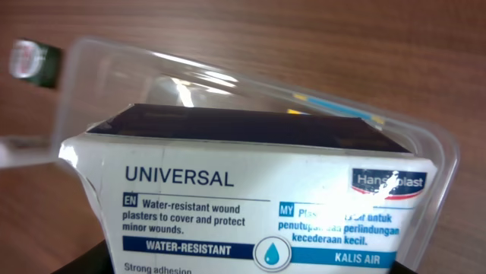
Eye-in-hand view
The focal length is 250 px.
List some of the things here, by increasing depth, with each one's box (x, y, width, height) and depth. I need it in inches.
clear plastic container: [52, 37, 407, 232]; 13.9 in
small green bottle: [10, 40, 52, 48]; 14.3 in

